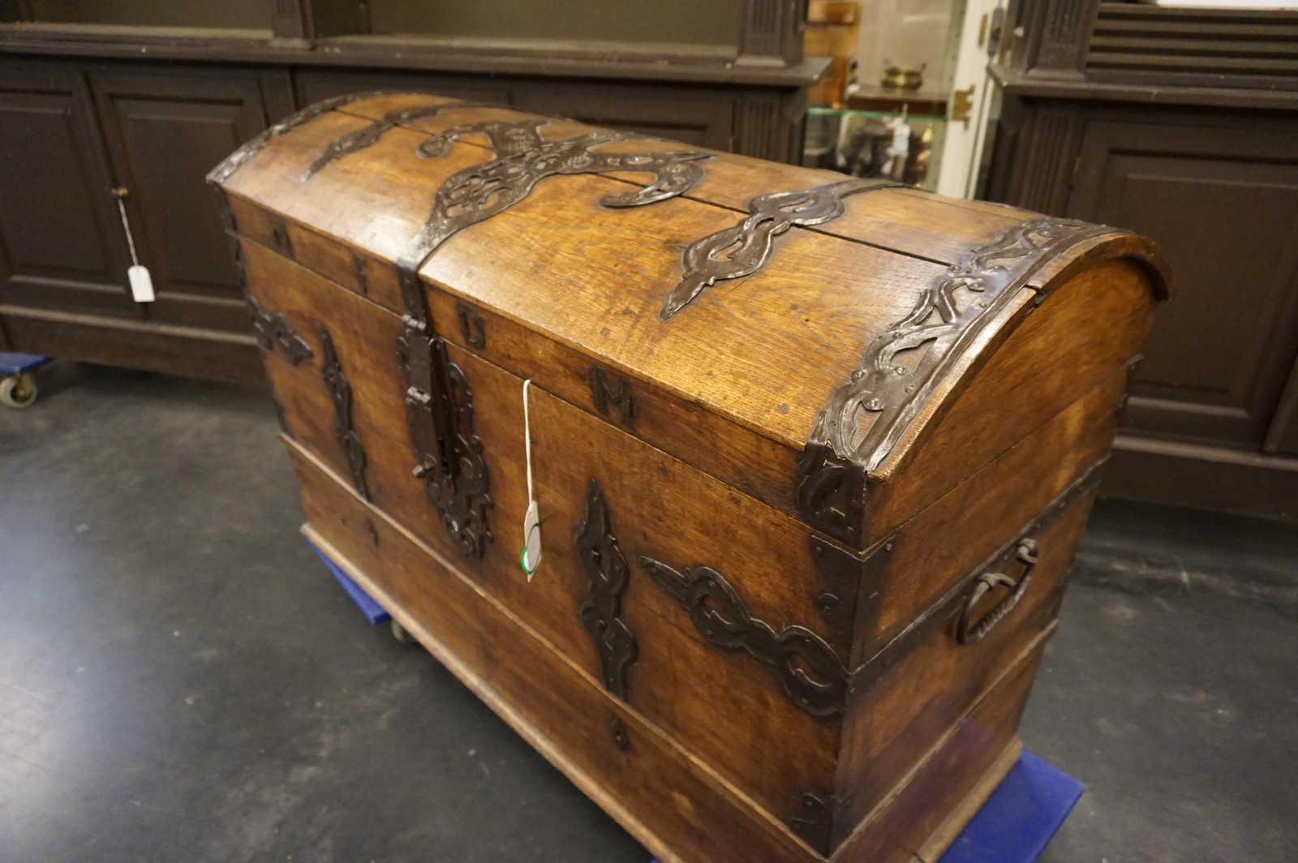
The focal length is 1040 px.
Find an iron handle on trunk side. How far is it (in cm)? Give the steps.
Pixel: (1001, 607)
Endpoints: (958, 641), (1036, 542)
Apparent size = sqrt((1036 - 958)^2 + (641 - 542)^2) = 126 px
Real size: about 11.1 cm
Distance = focal length * real size / apparent size = 1040 * 11.1 / 126 = 91.6 cm
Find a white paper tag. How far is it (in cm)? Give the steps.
Pixel: (531, 542)
Endpoints: (529, 581), (532, 501)
Apparent size = sqrt((532 - 529)^2 + (581 - 501)^2) = 80 px
Real size: about 7.8 cm
Distance = focal length * real size / apparent size = 1040 * 7.8 / 80 = 101.4 cm
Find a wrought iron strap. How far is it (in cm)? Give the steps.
Pixel: (461, 212)
Endpoints: (430, 500), (527, 118)
Apparent size = sqrt((527 - 430)^2 + (500 - 118)^2) = 394 px
Real size: about 41.8 cm
Distance = focal length * real size / apparent size = 1040 * 41.8 / 394 = 110.3 cm
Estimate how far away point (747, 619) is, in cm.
83.7
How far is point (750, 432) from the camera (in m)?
0.77
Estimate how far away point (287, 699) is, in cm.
139.7
